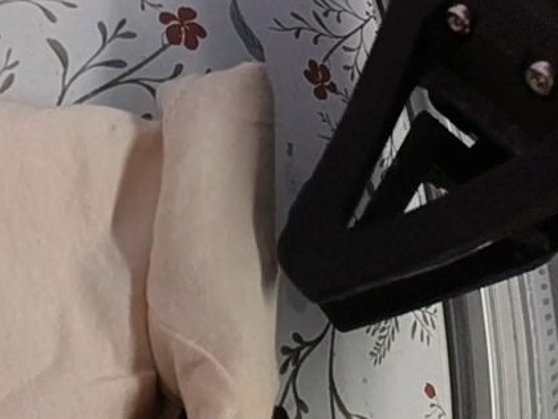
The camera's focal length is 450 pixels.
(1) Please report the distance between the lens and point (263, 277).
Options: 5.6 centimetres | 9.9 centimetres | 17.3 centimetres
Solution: 9.9 centimetres
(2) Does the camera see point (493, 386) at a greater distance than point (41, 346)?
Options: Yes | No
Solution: Yes
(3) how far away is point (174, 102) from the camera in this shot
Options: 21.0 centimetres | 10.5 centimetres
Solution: 10.5 centimetres
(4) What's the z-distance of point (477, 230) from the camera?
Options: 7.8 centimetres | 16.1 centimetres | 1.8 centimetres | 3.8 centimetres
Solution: 7.8 centimetres
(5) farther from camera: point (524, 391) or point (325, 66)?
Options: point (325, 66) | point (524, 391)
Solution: point (524, 391)
